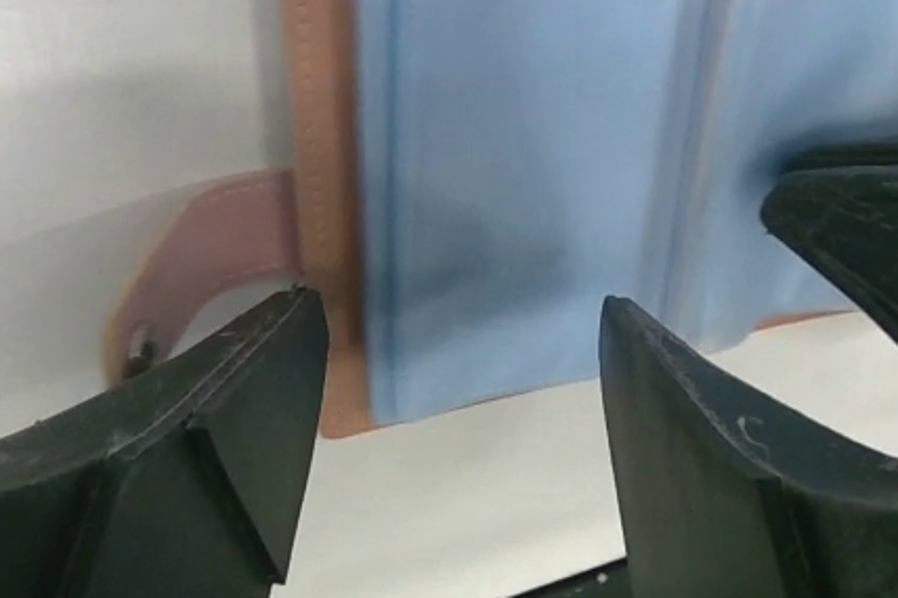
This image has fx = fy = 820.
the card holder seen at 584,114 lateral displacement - 2.4cm right
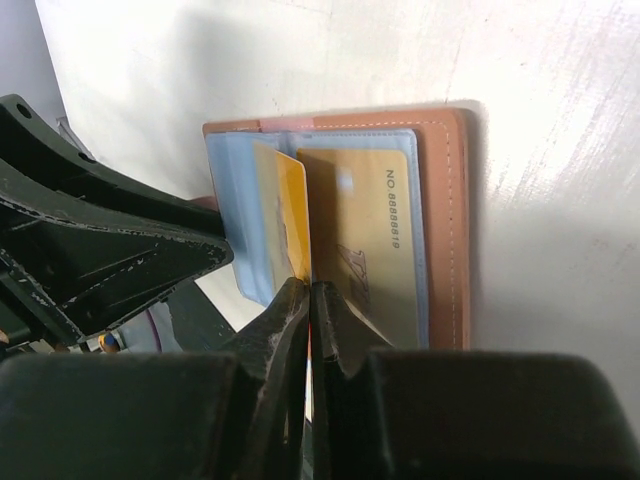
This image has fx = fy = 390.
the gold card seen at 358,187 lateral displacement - 1.6cm right
